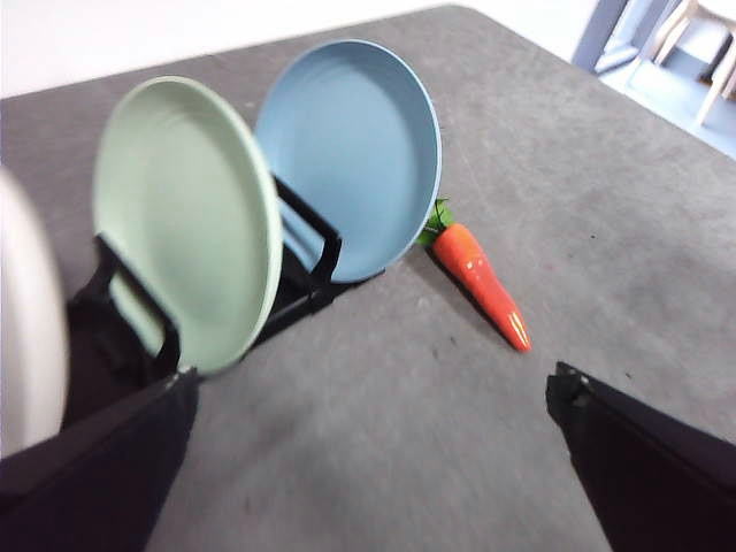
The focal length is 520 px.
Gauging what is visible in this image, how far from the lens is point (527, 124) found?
763 millimetres

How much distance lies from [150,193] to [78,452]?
1.149 ft

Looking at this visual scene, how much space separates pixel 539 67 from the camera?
0.90 meters

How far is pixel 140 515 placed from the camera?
4.08 inches

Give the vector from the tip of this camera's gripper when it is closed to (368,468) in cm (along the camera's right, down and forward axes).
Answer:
(-0.6, 11.3, 24.9)

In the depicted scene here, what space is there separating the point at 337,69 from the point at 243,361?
0.26 meters

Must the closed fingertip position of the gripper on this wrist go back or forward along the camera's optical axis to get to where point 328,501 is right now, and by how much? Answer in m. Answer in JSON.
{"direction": "forward", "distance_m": 0.229}

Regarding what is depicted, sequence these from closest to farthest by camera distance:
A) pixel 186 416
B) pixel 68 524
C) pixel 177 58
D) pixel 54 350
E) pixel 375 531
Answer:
pixel 68 524 < pixel 186 416 < pixel 54 350 < pixel 375 531 < pixel 177 58

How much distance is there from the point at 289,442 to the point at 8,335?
194mm

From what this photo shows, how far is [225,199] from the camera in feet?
1.20

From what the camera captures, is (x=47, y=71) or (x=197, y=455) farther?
(x=47, y=71)

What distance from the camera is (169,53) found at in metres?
0.70

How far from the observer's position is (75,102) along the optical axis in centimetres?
60.7

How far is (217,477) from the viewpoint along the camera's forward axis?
0.36 m

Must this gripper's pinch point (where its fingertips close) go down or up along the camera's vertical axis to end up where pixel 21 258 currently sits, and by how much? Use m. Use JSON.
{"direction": "up", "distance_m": 0.036}

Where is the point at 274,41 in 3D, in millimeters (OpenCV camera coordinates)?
(-156, -360, 804)

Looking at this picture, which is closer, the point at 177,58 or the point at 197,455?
the point at 197,455

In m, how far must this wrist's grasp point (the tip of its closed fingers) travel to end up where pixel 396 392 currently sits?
0.30

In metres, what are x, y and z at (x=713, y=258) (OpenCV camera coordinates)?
(0.402, -0.022, 0.626)

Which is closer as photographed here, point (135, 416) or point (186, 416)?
point (135, 416)

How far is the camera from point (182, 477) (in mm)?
357

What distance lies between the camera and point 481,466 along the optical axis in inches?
15.63

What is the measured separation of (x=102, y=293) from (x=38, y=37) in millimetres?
370

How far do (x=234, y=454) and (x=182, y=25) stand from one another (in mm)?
576

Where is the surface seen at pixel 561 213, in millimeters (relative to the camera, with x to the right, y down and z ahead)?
(224, -77, 634)

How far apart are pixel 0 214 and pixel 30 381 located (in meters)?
0.08

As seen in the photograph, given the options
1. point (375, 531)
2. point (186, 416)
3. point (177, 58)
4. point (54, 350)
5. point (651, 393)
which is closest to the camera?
point (186, 416)
